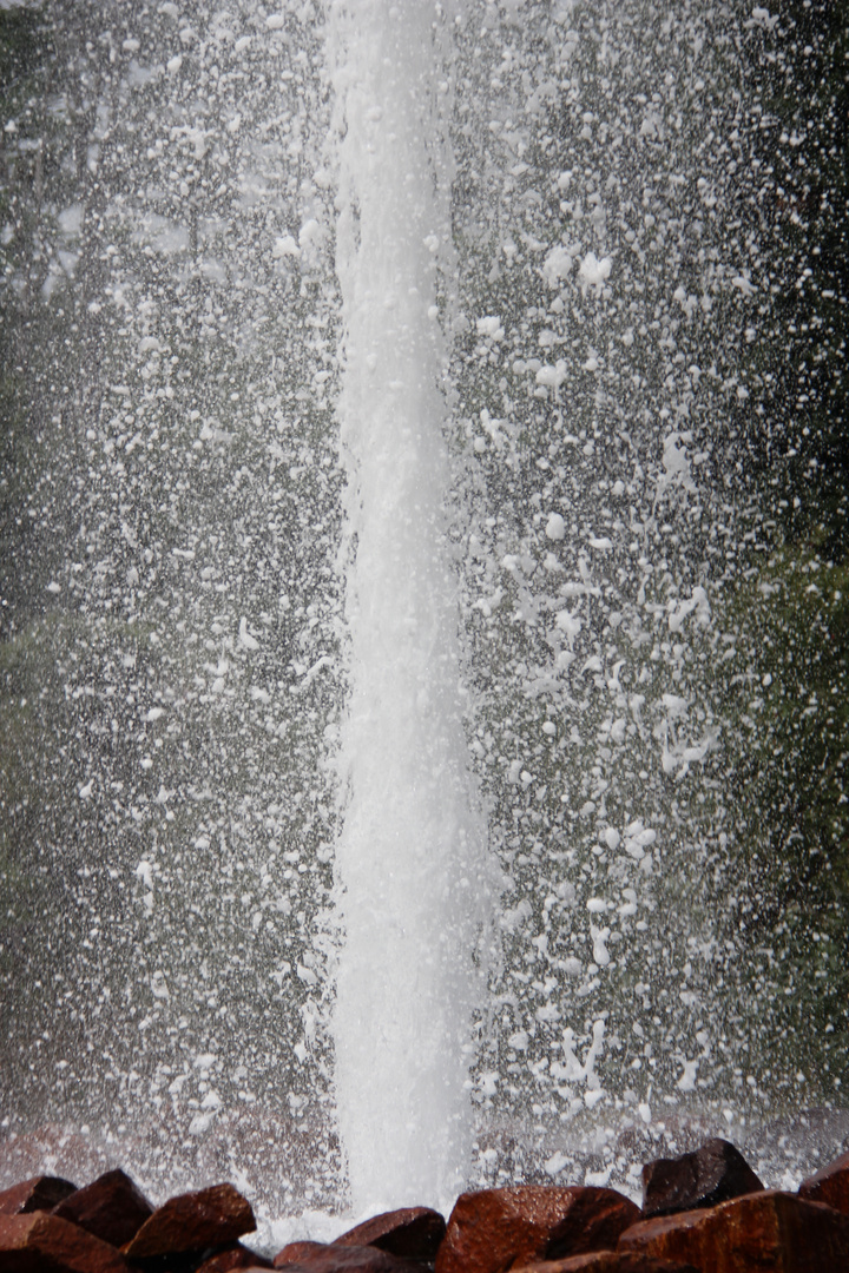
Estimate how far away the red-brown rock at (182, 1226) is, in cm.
1137.4
